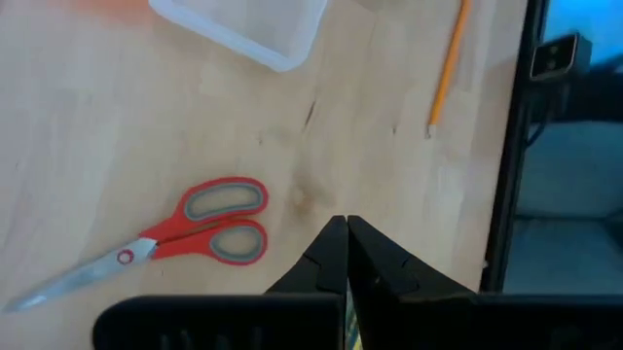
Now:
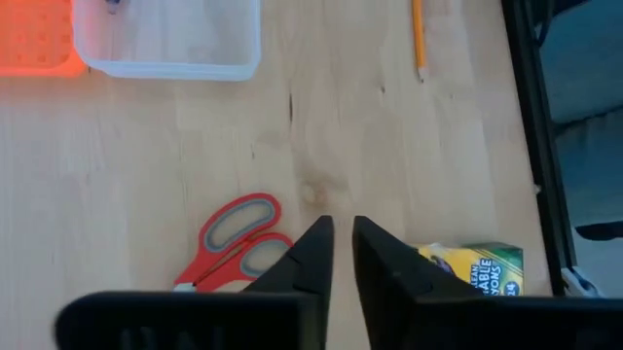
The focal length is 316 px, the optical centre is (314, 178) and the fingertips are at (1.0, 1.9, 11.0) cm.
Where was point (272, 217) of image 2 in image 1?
[257, 206]
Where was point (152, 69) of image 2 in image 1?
[201, 25]
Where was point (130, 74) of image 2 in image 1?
[178, 20]
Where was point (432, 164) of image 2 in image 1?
[411, 212]
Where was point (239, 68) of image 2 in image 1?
[281, 58]
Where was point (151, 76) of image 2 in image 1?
[196, 31]
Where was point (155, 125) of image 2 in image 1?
[178, 78]
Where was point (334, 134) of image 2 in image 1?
[339, 152]
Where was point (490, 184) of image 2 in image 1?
[451, 246]
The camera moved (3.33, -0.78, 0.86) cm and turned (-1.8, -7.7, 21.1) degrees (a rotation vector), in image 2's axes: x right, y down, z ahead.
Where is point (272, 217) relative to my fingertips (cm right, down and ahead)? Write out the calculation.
In image 1: (257, 206)
Lens distortion: small
With the camera's turn undone = (257, 206) rotated by (1.8, 7.7, -21.1) degrees = (311, 207)
Shift in x = 311 − 272 = 39 px
Pixels from centre = 311 − 314 = -3 px
Depth = (focal length × move right − pixels from centre × move ahead) / shift = (316 × 3.33 − (-3) × 0.86) / 39 = (1052.28 − (-2.58)) / 39 = 1054.86 / 39 = 27.0 cm
Right of the camera = (x − centre x) × depth / focal length = (272 − 314) × 27.0 / 316 = -3.6 cm
Down from the camera = (y − centre y) × depth / focal length = (217 − 178) × 27.0 / 316 = 3.3 cm
Offset = (right, down, depth) − fingertips = (-3.6, 3.3, 27.0) − (1.0, 1.9, 11.0) = (-4.6, 1.4, 16.0) cm
Would the fingertips close on that exact spot? no
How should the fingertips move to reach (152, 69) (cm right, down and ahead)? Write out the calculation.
In image 1: (201, 25)
Lens distortion: small
With the camera's turn undone = (201, 25) rotated by (1.8, 7.7, -21.1) degrees = (198, 62)
Shift in x = 198 − 152 = 46 px
Pixels from centre = 198 − 314 = -116 px
Depth = (focal length × move right − pixels from centre × move ahead) / shift = (316 × 3.33 − (-116) × 0.86) / 46 = (1052.28 − (-99.76)) / 46 = 1152.04 / 46 = 25.0 cm
Right of the camera = (x − centre x) × depth / focal length = (152 − 314) × 25.0 / 316 = -12.8 cm
Down from the camera = (y − centre y) × depth / focal length = (69 − 178) × 25.0 / 316 = -8.6 cm
Offset = (right, down, depth) − fingertips = (-12.8, -8.6, 25.0) − (1.0, 1.9, 11.0) = (-13.8, -10.5, 14.0) cm
Would the fingertips close on that exact spot? no
